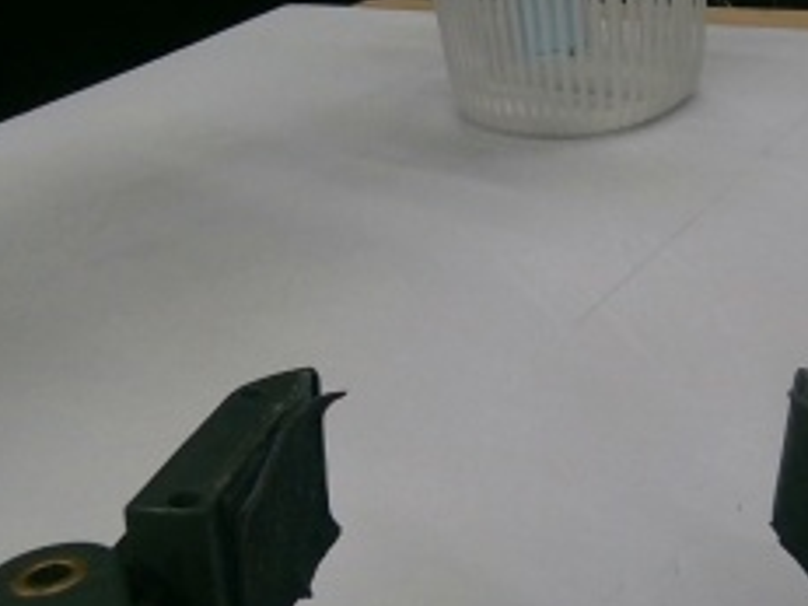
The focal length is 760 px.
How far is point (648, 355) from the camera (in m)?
0.223
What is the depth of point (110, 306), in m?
0.298
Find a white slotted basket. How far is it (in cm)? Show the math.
Position in the image: (571, 54)
Edge pixels: (449, 59), (701, 59)
Apparent size = 701 − 449 = 252 px
True size ≈ 11.6 cm
Depth = focal length × true size ÷ apparent size = 760 × 11.6 ÷ 252 = 35.0 cm
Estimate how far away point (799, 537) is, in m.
0.099
